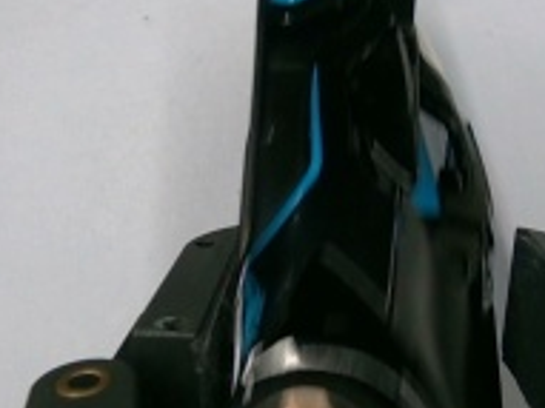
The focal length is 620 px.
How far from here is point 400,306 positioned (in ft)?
0.24

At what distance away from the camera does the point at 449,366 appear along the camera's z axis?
0.240ft

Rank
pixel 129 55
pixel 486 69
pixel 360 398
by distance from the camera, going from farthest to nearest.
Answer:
pixel 129 55 → pixel 486 69 → pixel 360 398

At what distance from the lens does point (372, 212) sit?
7.7 cm

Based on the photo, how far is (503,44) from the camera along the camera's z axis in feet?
0.55

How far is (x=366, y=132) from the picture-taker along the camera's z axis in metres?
0.08

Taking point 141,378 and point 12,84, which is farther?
point 12,84

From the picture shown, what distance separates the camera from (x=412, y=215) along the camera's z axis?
0.260 ft

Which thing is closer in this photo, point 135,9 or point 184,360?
point 184,360

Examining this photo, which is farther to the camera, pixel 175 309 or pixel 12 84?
pixel 12 84

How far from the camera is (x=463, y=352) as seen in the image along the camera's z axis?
0.08 meters

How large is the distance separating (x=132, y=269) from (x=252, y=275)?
0.08 metres

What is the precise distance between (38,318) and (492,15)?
0.470 ft

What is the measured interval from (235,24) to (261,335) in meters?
0.13

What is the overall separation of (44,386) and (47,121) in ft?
0.42

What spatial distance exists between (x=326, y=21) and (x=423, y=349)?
0.153 ft

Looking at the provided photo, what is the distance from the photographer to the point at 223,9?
0.19m

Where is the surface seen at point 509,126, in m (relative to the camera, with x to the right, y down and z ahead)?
(0.060, -0.019, 0.154)

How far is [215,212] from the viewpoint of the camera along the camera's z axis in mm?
156

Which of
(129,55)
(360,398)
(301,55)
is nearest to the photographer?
(360,398)

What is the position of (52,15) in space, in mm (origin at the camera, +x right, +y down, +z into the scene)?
(-67, -58, 199)

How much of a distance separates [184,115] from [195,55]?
0.02 m

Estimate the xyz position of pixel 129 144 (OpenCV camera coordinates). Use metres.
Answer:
(-0.038, -0.016, 0.171)
